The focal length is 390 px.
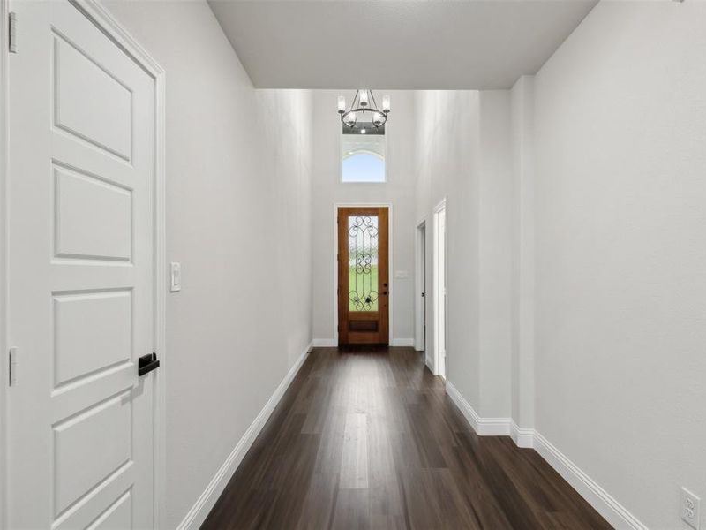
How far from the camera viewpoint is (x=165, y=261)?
1575 millimetres

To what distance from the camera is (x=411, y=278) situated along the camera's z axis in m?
6.43

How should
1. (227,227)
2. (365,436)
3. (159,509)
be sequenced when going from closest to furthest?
1. (159,509)
2. (227,227)
3. (365,436)

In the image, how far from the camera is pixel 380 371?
4854 mm

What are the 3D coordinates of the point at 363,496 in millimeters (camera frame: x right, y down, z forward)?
(56, 1261, 2144)

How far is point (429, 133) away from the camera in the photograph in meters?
5.05

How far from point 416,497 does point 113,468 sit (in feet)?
5.02

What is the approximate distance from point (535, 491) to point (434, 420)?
112cm

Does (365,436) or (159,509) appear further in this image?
(365,436)

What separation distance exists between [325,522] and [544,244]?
206 centimetres

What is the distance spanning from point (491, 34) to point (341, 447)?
109 inches

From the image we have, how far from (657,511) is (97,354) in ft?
7.19

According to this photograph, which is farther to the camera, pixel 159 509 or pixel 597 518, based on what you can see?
pixel 597 518

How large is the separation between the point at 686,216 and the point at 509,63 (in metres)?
1.58

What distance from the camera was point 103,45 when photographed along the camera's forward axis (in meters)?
1.22

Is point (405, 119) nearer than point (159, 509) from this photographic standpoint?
No

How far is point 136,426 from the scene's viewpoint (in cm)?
141

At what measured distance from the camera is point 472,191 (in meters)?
3.13

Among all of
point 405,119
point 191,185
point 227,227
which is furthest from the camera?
point 405,119

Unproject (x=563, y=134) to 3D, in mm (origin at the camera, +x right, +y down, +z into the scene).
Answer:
(1252, -773, 2321)

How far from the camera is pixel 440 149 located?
4336mm

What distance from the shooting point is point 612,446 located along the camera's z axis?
6.15 ft

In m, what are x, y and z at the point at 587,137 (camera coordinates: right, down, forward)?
(1.25, -0.68, 2.08)
